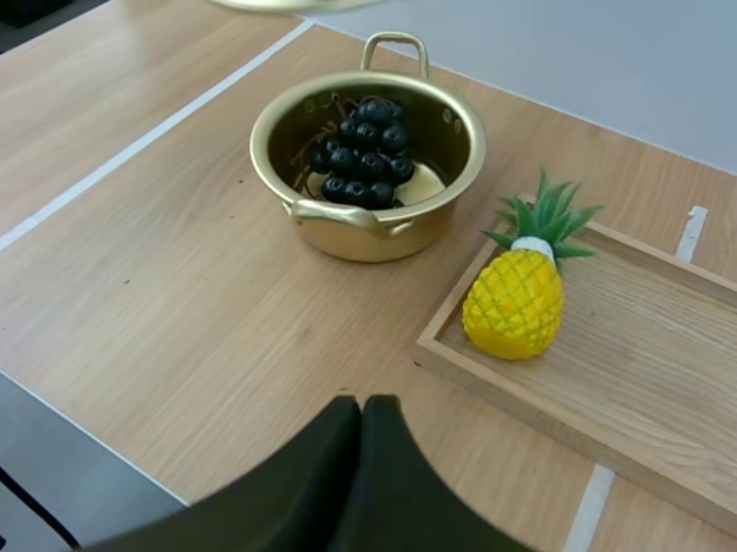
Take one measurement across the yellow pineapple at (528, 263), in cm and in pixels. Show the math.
Physical span ~ 12.0 cm
Opposite edges: (488, 352), (565, 183)
Span in the image = sqrt((565 - 488)**2 + (352 - 183)**2) = 186 px
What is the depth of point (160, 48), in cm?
58.3
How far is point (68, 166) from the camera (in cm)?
46.9
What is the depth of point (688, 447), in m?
0.330
